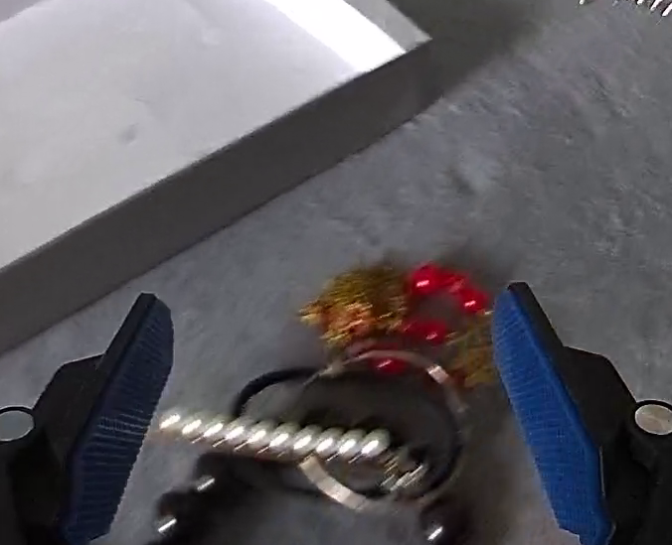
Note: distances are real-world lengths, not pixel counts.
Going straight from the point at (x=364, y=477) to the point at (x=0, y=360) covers 11 centimetres.
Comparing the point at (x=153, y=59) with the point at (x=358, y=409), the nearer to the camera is the point at (x=358, y=409).
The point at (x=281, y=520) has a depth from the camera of 15 centimetres.
